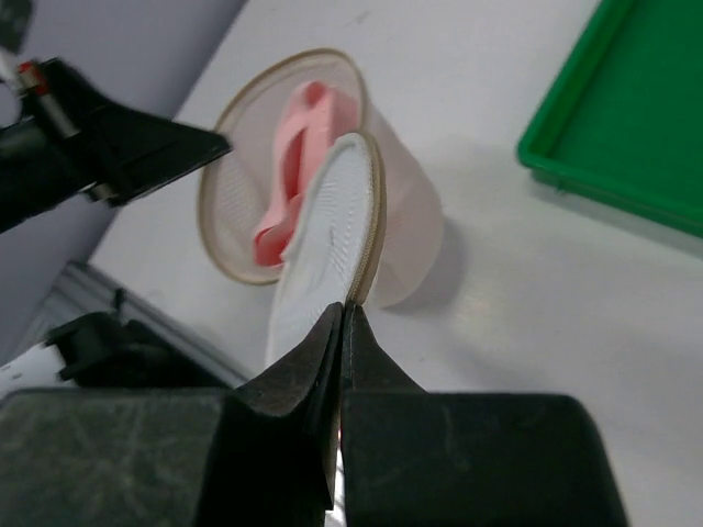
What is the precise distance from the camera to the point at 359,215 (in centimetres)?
17.0

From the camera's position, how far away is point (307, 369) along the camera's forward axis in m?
0.088

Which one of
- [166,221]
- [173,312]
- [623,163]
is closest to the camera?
[623,163]

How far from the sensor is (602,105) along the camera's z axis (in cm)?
47.7

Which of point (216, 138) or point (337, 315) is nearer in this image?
point (337, 315)

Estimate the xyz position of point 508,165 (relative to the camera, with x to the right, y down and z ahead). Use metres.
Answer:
(0.170, -0.111, 0.496)

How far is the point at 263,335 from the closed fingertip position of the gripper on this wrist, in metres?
0.414

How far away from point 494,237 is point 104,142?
1.231ft

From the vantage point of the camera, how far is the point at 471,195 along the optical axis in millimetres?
499

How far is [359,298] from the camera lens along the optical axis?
0.155 m

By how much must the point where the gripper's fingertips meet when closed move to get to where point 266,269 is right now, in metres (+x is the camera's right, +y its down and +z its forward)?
(-0.065, -0.012, 0.177)

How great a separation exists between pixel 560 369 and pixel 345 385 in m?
0.394

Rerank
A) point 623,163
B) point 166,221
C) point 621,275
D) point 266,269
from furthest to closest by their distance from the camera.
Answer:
1. point 166,221
2. point 623,163
3. point 621,275
4. point 266,269

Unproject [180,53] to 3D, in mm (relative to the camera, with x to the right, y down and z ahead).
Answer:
(-308, -358, 735)

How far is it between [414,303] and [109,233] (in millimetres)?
524

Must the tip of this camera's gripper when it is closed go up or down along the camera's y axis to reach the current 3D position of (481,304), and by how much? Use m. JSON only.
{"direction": "down", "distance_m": 0.028}

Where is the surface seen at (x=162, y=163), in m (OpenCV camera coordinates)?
(-0.146, -0.072, 0.316)

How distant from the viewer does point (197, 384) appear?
0.543 meters

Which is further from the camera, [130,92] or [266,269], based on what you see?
[130,92]

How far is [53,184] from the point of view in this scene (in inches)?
11.36

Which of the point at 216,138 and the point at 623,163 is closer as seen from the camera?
the point at 216,138

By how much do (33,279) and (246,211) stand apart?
0.536 meters

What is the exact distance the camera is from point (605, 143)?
46.3 centimetres

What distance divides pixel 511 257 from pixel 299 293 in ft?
1.032

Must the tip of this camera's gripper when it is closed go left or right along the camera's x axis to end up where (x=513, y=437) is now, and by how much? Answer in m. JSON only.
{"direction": "right", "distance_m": 0.017}

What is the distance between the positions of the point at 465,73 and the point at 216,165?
364 mm

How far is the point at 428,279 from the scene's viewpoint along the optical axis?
19.18 inches
